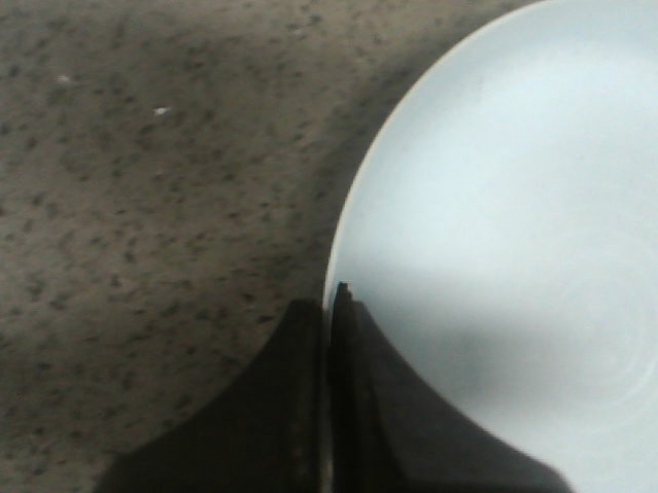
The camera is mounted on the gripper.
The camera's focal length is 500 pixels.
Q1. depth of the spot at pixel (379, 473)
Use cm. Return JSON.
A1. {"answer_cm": 6.5}

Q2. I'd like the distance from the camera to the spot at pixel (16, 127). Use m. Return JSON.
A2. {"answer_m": 0.126}

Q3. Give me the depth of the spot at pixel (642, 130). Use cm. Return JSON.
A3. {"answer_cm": 15.8}

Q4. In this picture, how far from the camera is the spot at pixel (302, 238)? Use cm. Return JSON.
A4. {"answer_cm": 14.0}

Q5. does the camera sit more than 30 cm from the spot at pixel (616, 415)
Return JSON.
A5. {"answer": false}

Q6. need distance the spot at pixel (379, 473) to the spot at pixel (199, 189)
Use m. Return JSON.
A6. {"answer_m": 0.091}

